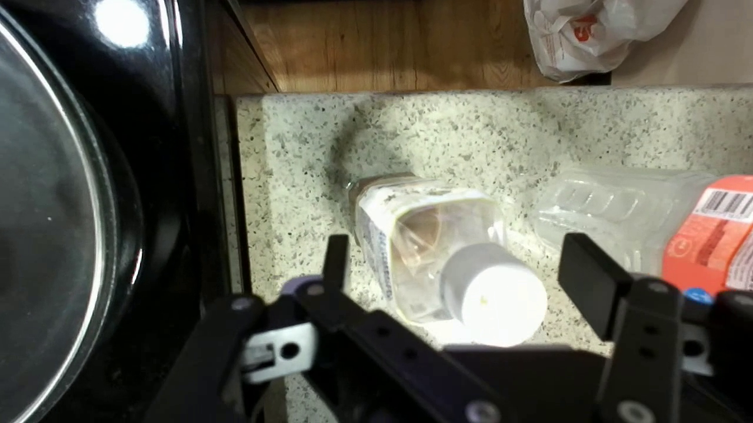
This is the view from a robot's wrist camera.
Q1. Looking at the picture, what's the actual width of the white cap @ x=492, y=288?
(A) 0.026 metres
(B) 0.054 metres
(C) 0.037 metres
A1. (C) 0.037 metres

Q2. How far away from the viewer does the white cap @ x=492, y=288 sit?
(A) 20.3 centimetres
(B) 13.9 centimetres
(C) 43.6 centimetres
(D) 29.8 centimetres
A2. (B) 13.9 centimetres

